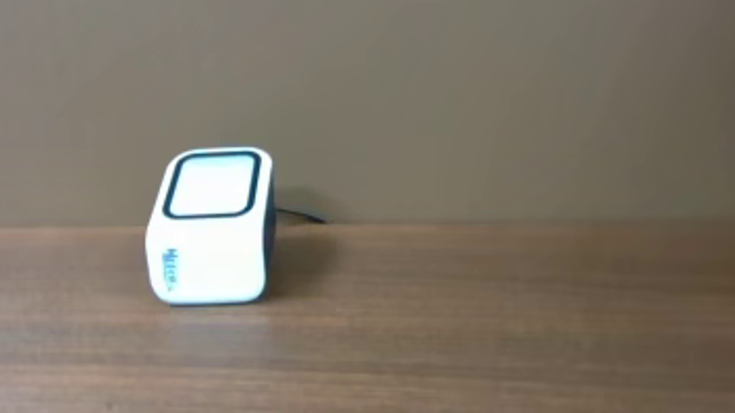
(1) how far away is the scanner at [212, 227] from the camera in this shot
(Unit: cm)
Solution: About 50 cm.
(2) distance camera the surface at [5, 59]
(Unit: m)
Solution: About 0.62 m.
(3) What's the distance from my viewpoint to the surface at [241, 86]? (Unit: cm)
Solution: About 61 cm.
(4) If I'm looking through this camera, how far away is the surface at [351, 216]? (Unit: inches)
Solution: About 26 in.
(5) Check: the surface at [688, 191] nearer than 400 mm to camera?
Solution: No.
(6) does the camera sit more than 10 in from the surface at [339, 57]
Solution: Yes.
